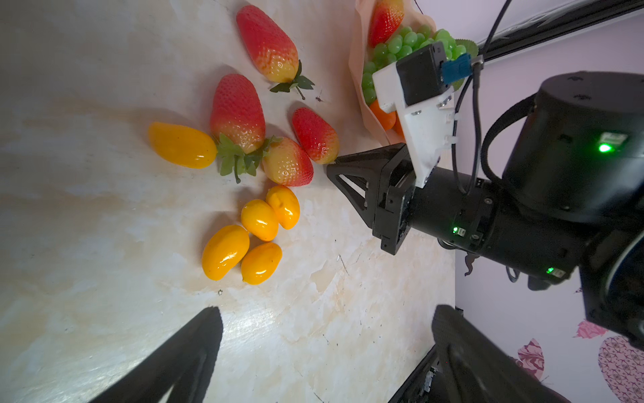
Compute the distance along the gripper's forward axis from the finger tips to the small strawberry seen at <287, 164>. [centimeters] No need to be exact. 12
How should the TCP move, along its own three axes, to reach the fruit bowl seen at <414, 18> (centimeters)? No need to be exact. right: 14, up: 16, forward: 36
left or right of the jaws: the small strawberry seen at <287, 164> left
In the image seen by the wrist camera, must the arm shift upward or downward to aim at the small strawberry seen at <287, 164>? up
